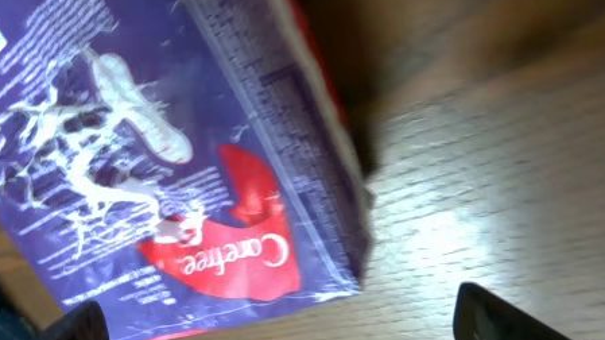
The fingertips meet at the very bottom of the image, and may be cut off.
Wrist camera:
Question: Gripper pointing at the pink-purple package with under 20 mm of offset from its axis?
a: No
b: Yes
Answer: a

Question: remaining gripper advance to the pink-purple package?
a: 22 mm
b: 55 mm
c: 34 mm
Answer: c

